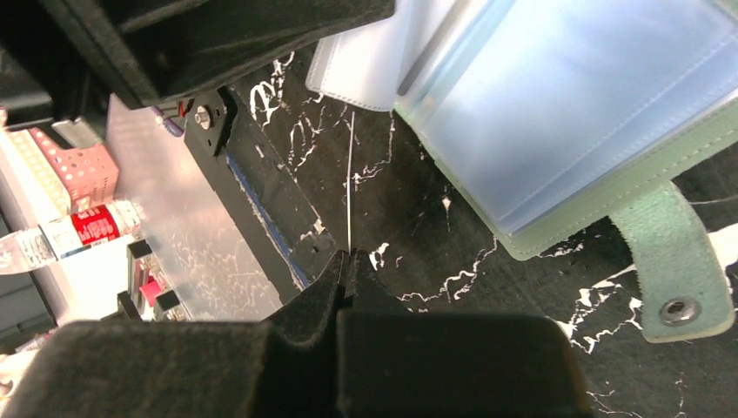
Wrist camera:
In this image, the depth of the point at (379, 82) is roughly 14.8 cm.
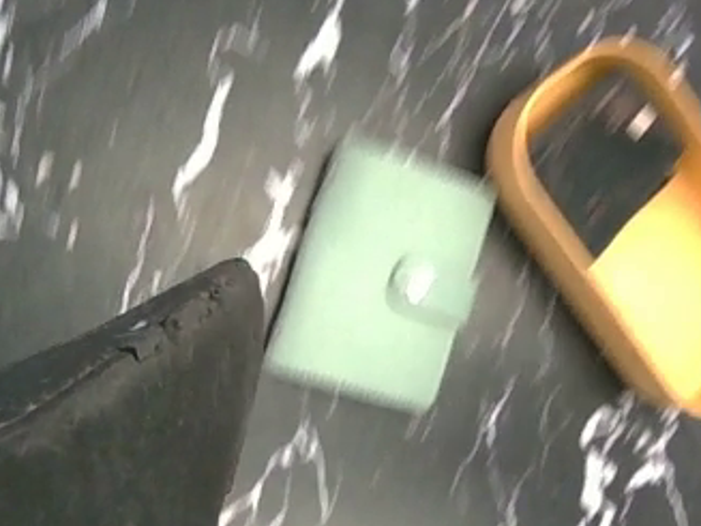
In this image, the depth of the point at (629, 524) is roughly 46.4 cm.
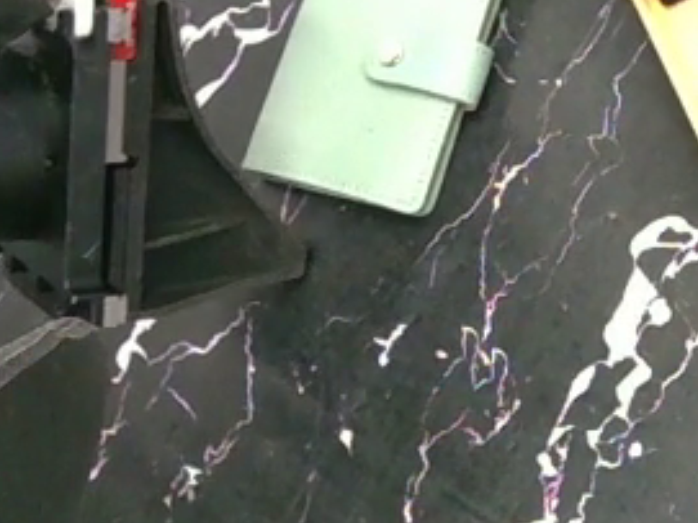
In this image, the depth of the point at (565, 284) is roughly 36.0 cm.
